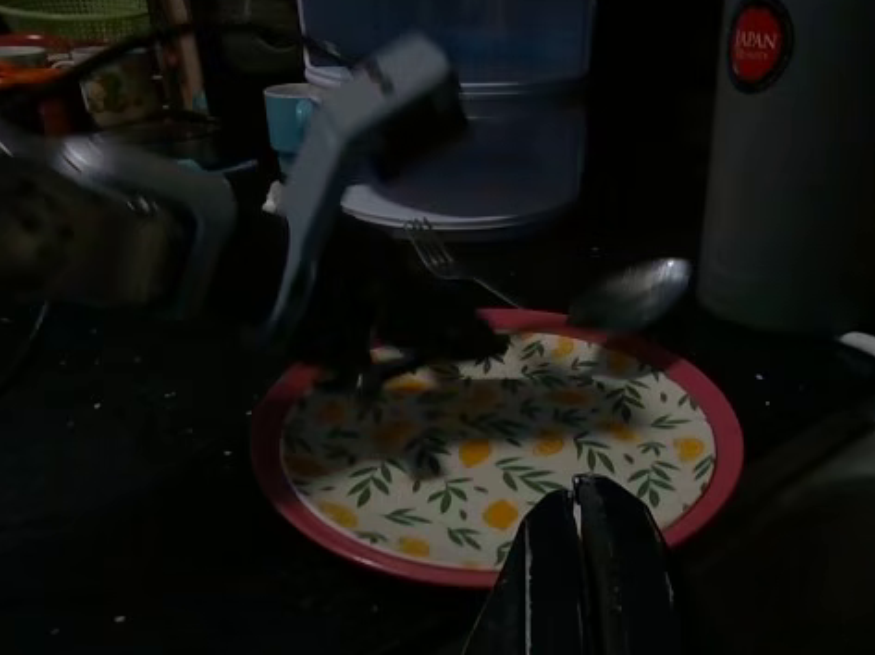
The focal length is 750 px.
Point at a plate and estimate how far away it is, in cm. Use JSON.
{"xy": [417, 483], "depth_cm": 31.6}
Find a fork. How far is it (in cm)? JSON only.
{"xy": [426, 241], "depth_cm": 55.7}
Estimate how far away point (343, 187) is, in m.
0.278
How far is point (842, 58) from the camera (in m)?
0.370
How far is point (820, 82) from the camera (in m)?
0.378
